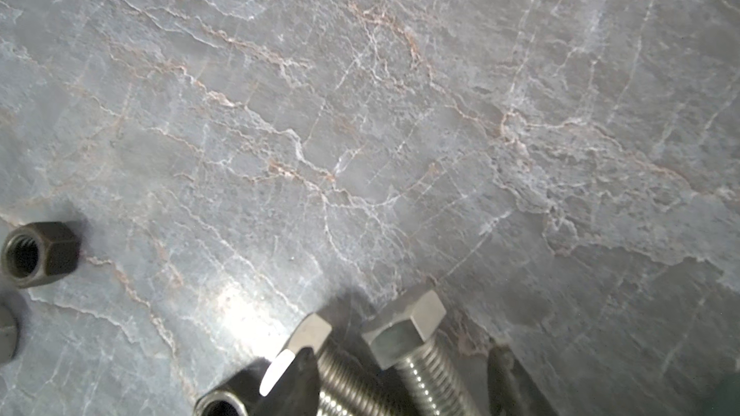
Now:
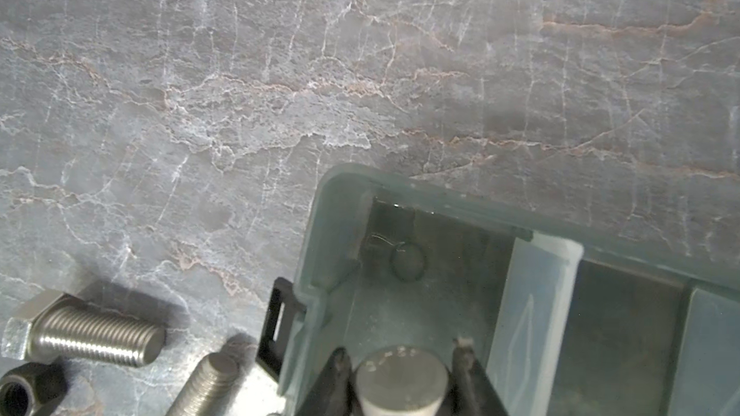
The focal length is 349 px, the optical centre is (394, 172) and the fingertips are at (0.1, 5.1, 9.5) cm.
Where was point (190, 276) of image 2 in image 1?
[467, 366]
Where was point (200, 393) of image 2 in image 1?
out of view
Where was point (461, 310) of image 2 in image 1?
out of view
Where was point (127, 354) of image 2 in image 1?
out of view
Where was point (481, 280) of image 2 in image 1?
out of view
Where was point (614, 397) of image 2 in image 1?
out of view
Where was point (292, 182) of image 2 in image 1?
[652, 312]
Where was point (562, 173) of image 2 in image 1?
out of view
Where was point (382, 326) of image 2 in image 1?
out of view
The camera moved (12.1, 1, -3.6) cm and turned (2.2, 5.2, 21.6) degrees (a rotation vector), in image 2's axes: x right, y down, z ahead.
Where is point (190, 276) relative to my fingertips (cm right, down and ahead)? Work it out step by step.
Same point in image 1: (467, 366)
Lens distortion: small
Corrected for the turn = (467, 366) rotated by (-2.2, -5.2, -21.6) degrees = (504, 344)
Shift in x = 504 − 190 = 314 px
Pixels from centre = 504 − 394 = 110 px
Depth = (focal length × move right − pixels from centre × move ahead) / shift = (349 × 12.1 − 110 × (-3.6)) / 314 = (4222.9 − (-396)) / 314 = 4618.9 / 314 = 14.7 cm
Right of the camera ≈ -8.6 cm
Down from the camera ≈ 4.1 cm
Offset = (right, down, depth) − fingertips = (-8.6, 4.1, 14.7) − (0.1, 5.1, 9.5) = (-8.7, -1.0, 5.2) cm
Between the fingers? no
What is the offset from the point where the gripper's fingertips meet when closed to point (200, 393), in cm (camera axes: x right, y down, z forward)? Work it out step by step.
Same point in image 1: out of view, so can't triangulate
Estimated depth ≈ 13.4 cm
Right of the camera ≈ -7.5 cm
Down from the camera ≈ 7.9 cm
Offset = (right, down, depth) − fingertips = (-7.5, 7.9, 13.4) − (0.1, 5.1, 9.5) = (-7.6, 2.8, 3.9) cm
Between the fingers? no
